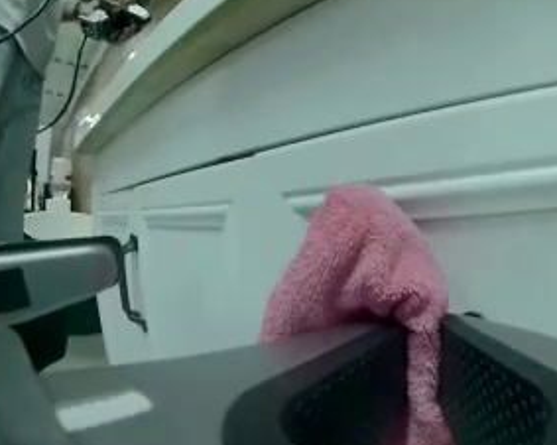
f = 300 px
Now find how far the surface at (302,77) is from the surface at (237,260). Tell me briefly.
About 13.6 cm apart.
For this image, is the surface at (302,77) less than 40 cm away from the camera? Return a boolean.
True
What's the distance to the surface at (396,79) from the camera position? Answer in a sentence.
It's about 12.9 cm away.
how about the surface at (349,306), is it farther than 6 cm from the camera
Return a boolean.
True
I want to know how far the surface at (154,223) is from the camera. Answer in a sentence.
The surface at (154,223) sits about 37.2 cm away.
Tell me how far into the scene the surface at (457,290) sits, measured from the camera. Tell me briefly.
Approximately 11.4 cm.
